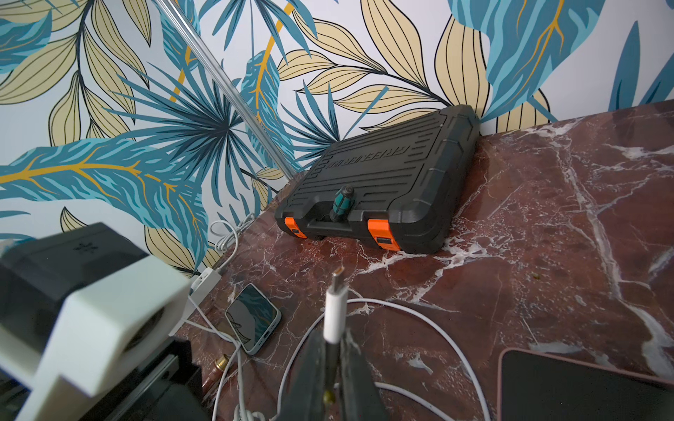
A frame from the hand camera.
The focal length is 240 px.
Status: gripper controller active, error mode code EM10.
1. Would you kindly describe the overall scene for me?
A black carrying case with orange latches rests on a reddish-brown surface with pale veins, in front of a wall decorated with teal and yellow leaves. White cables, a small dark-screened device and part of a larger dark-screened device are also on the surface. A gripper is visible at the bottom, with a white-sleeved object upright at its tips.
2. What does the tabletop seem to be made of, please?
It seems to be made of marble or a marble-like material.
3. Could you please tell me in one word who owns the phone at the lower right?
Unknown
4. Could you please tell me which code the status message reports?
The code is EM10.
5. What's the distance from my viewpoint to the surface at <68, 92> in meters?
0.559
